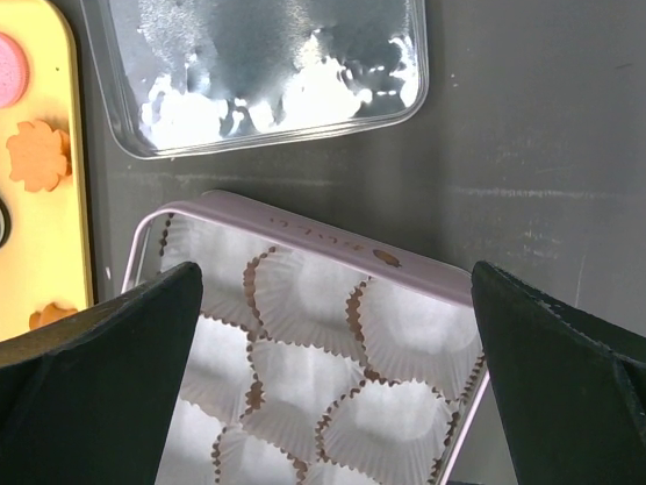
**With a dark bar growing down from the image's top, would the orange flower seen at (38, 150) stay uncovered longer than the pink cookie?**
yes

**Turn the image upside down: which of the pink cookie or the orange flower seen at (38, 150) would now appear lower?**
the pink cookie

